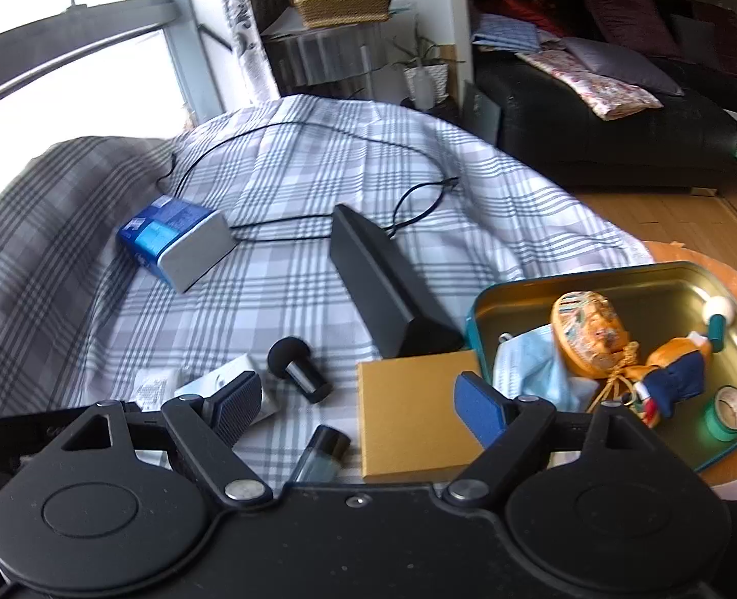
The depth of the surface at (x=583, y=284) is 321 mm.
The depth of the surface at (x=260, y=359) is 332 mm.
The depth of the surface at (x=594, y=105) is 817 mm.
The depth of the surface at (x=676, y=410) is 230 mm.
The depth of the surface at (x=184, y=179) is 606 mm.
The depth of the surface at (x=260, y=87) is 905 mm.
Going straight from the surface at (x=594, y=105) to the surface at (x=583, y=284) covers 834 mm.
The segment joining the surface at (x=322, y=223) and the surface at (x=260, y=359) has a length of 199 mm.
